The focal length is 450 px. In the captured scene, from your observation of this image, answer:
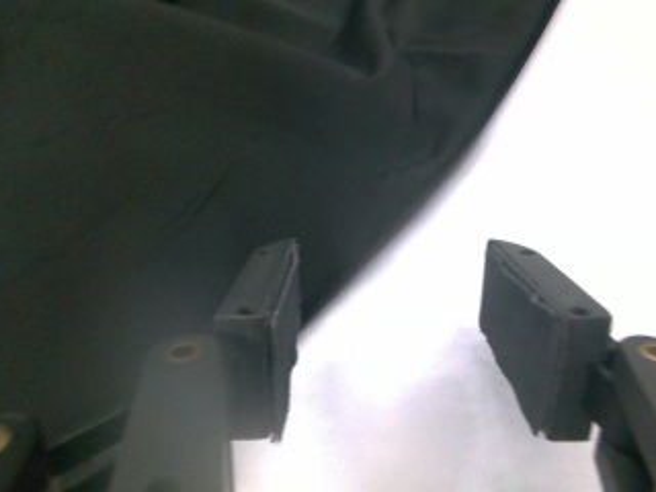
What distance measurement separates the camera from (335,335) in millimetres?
128

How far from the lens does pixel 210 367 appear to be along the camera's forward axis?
0.218ft

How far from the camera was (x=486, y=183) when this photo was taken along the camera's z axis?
147mm

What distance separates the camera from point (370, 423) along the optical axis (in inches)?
4.91

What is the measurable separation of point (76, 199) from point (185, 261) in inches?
2.04

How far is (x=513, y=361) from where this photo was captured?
0.271ft

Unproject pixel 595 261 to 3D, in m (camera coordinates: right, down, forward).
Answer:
(0.085, 0.005, 0.136)

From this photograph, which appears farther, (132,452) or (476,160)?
(476,160)

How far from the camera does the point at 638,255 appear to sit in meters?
0.14

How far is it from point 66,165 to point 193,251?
6.8 centimetres

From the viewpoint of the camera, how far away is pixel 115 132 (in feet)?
0.56

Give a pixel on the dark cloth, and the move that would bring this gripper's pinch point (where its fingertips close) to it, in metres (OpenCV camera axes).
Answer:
[101,175], offset (-0.095, -0.034, 0.050)

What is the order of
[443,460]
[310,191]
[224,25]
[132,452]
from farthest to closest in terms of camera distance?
[224,25]
[310,191]
[443,460]
[132,452]

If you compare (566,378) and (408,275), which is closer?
(566,378)

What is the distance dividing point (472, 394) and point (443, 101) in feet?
0.33

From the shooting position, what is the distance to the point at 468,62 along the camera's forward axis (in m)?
0.16

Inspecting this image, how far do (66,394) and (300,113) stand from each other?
0.11 meters

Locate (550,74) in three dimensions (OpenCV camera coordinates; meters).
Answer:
(0.086, -0.066, 0.168)
